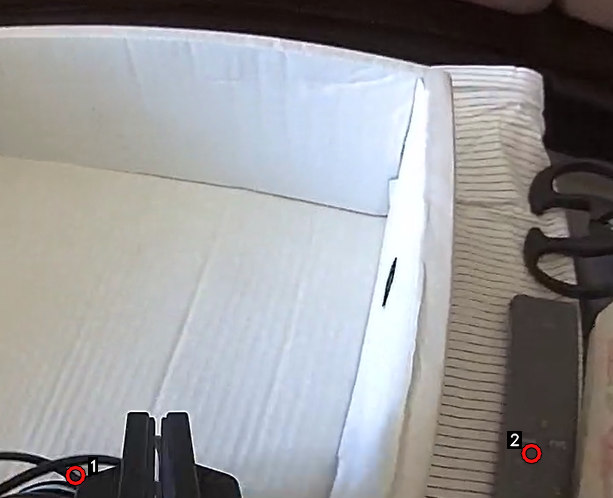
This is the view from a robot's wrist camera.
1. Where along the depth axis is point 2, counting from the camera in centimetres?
approx. 22.2 cm
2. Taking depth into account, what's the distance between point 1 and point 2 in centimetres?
approx. 21.1 cm
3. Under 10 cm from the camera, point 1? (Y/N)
N
